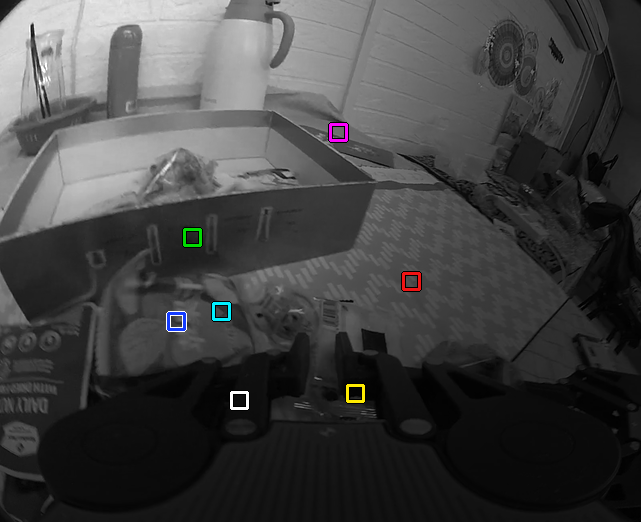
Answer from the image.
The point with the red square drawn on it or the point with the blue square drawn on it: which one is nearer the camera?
The point with the blue square drawn on it.
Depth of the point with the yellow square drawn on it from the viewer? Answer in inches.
3.8 inches.
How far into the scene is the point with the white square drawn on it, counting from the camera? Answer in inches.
2.7 inches.
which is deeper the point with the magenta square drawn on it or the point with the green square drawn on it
The point with the magenta square drawn on it.
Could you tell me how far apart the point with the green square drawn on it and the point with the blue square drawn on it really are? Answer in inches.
2.1 inches.
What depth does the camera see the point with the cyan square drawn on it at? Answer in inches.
6.0 inches.
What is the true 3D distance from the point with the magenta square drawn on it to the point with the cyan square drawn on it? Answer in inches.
21.3 inches.
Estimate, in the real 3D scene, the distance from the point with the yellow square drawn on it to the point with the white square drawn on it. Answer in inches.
1.7 inches.
